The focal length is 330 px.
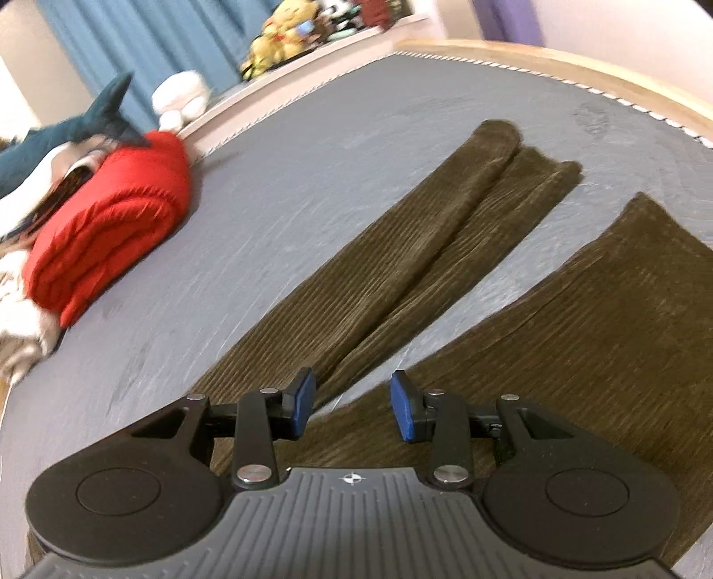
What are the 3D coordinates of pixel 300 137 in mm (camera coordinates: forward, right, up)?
(731, -132, 393)

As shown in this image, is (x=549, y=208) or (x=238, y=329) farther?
(x=238, y=329)

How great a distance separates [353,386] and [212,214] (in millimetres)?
573

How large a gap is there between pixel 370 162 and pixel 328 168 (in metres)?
0.089

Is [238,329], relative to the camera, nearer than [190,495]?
No

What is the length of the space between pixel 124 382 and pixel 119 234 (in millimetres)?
420

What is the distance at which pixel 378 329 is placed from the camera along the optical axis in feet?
0.913

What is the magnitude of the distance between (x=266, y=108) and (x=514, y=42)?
2.949ft

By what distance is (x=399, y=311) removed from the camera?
283 millimetres

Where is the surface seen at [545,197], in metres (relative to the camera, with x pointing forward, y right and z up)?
(0.288, 0.196, 0.105)

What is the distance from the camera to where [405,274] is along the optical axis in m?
0.289

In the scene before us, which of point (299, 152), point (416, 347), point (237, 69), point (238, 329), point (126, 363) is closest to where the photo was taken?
point (416, 347)

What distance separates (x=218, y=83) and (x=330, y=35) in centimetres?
77.0

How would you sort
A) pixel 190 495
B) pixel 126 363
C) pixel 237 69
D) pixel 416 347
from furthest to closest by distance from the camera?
pixel 237 69
pixel 126 363
pixel 416 347
pixel 190 495

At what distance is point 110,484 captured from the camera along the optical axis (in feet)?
0.141

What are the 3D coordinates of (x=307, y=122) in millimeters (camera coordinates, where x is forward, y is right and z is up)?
(796, -126, 478)

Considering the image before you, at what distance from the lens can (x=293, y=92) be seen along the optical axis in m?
1.045

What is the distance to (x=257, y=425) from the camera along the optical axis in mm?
76

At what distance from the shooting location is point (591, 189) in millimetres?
283

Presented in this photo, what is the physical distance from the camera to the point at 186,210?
29.38 inches

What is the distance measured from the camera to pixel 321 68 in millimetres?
1009

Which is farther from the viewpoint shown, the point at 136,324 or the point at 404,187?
the point at 136,324

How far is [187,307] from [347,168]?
13.66 inches
